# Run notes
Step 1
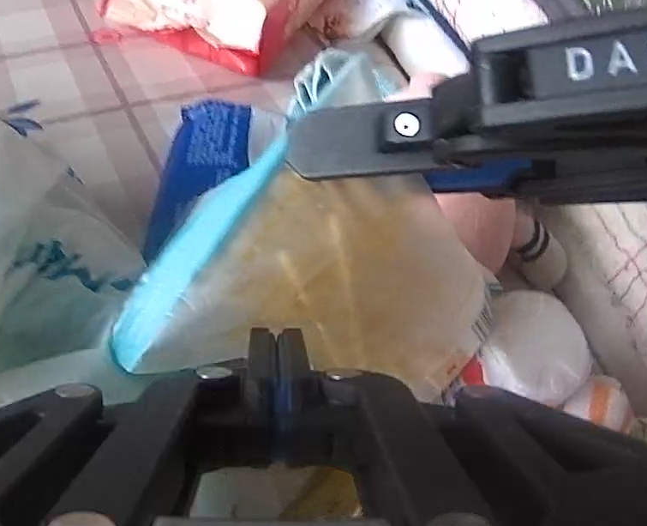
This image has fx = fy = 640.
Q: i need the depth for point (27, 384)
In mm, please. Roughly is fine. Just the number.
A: 157
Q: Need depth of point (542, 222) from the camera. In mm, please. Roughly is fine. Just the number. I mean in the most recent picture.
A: 360
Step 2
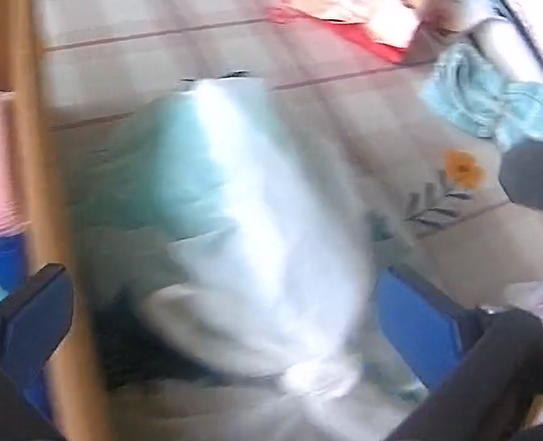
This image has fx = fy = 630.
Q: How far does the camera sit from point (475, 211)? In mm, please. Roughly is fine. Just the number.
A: 458
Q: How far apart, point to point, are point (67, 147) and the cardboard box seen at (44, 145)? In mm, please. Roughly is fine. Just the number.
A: 149
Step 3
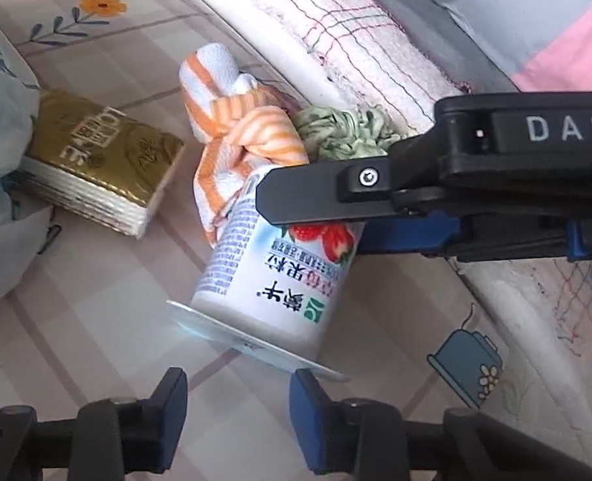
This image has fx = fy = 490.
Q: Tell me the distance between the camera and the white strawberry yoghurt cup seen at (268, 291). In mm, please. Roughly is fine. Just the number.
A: 149
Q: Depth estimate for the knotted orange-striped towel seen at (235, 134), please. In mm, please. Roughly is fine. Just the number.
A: 212
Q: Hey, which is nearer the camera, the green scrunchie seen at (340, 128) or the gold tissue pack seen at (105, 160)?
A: gold tissue pack
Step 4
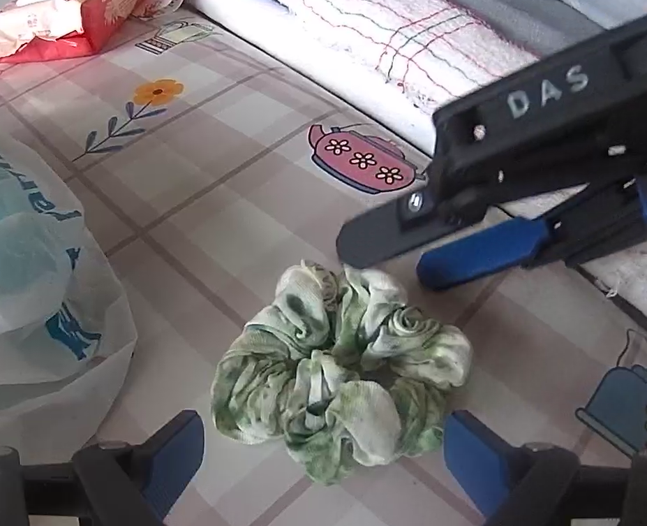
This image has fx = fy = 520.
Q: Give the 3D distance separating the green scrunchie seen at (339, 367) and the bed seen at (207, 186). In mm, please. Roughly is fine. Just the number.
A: 154
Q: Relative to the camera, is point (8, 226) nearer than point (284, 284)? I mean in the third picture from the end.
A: No.
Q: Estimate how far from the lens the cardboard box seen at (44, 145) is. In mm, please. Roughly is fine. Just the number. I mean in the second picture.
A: 249
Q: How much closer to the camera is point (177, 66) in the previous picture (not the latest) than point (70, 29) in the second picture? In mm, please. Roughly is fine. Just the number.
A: 148
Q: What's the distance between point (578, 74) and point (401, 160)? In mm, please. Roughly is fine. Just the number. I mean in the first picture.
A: 60
